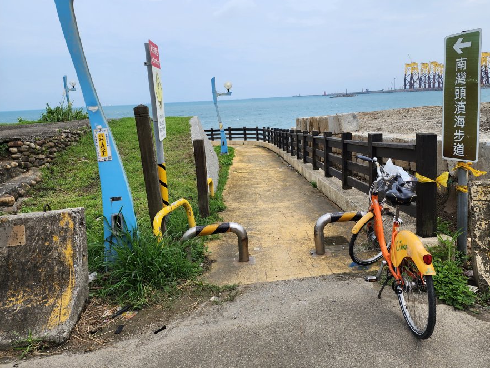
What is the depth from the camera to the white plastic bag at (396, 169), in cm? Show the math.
Edges: (386, 160), (412, 180)
Actual span across the view ≈ 29.6 cm
Span in pixels = √((412 − 386)² + (180 − 160)²) = 33 px
Focal length ≈ 340 px
Distance = focal length × actual span ÷ span in pixels = 340 × 29.6 ÷ 33 = 305.0 cm
